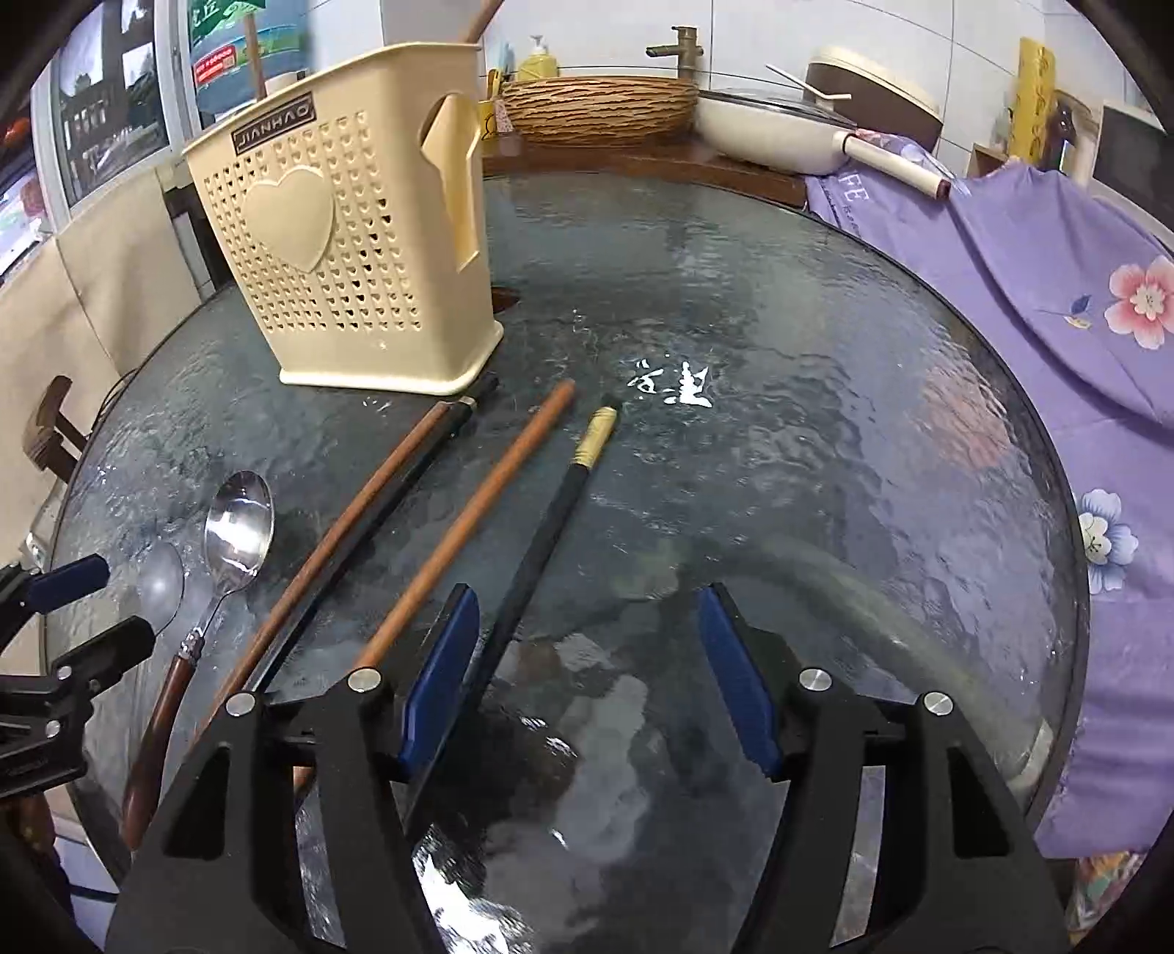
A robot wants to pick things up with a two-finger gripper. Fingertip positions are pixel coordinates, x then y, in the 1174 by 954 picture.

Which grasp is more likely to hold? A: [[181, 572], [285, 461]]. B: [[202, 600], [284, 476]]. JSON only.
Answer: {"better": "B", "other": "slips"}

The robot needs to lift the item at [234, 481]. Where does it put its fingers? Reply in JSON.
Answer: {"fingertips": [[197, 605], [308, 481]]}

